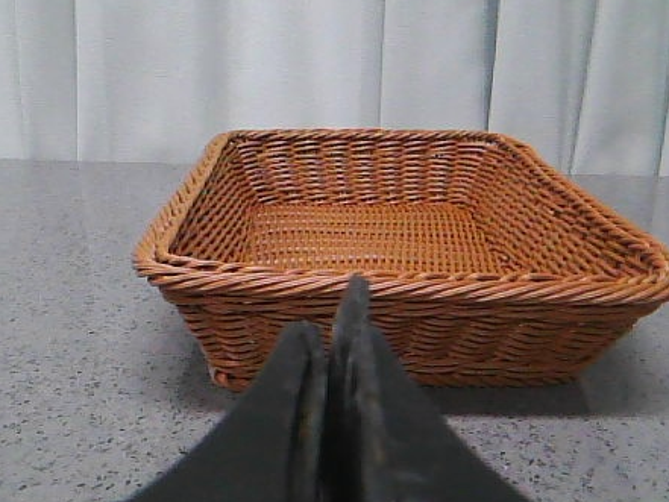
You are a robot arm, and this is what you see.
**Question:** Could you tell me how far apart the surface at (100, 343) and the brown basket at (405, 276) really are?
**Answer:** ~17.6 cm

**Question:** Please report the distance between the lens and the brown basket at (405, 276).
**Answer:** ~30.3 cm

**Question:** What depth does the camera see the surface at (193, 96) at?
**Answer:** ~77.0 cm

